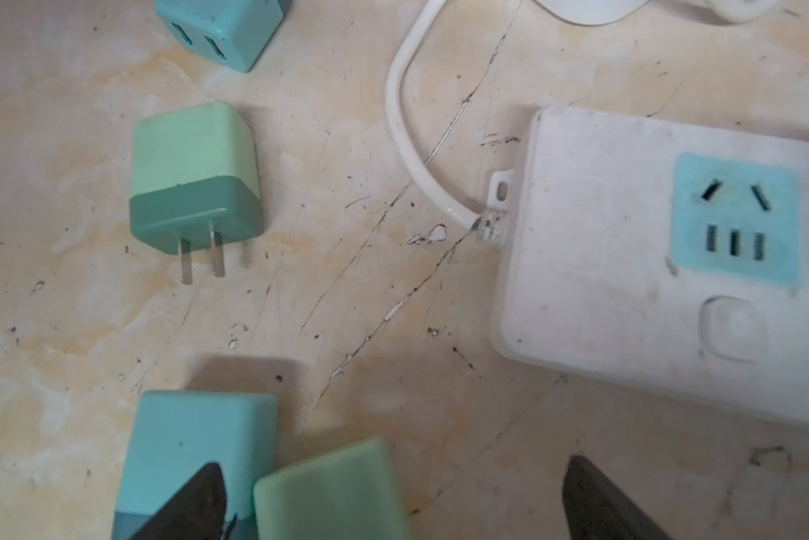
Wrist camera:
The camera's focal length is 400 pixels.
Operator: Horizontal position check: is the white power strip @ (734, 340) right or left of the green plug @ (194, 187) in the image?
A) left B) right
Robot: B
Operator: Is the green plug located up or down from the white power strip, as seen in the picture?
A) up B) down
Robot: A
